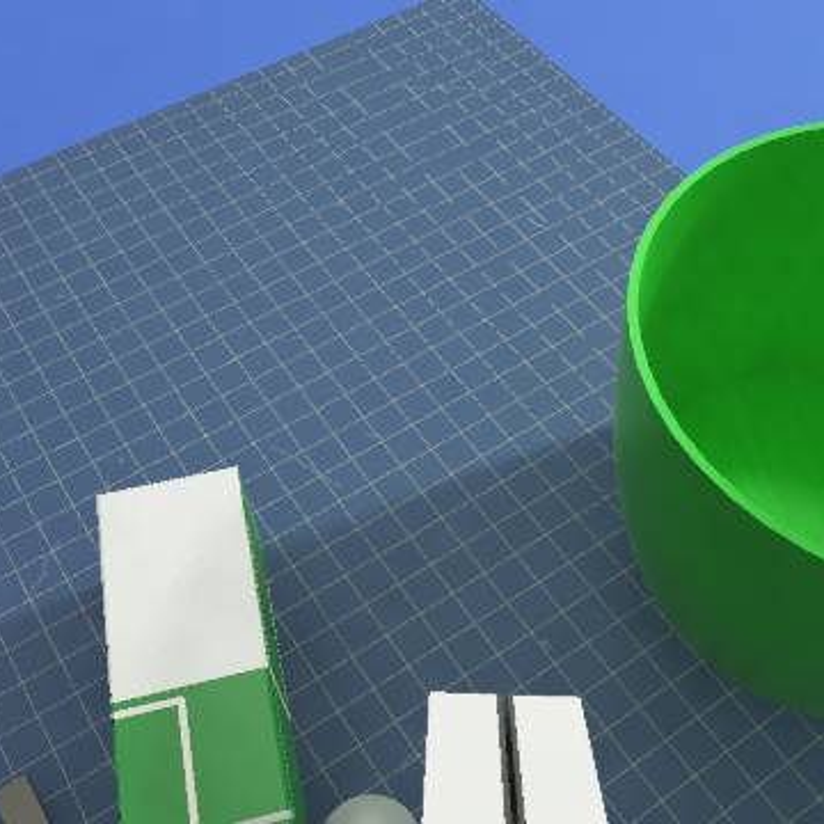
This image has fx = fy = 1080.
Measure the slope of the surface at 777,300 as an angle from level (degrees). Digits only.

80

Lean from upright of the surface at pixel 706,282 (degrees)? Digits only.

6

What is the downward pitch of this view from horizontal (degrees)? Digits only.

55

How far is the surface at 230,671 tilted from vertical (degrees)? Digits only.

90

